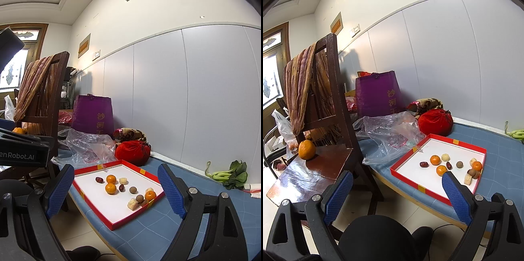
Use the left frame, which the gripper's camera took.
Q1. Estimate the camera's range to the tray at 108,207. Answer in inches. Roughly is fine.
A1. The camera is 11 inches from the tray at 108,207.

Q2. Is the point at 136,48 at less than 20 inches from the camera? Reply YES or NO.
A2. NO

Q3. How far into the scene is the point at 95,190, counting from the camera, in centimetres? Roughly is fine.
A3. Around 35 centimetres.

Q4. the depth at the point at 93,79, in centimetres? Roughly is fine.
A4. It's 123 centimetres away.

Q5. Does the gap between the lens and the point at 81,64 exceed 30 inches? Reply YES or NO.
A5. YES

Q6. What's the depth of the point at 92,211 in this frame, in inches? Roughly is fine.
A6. 10 inches from the camera.

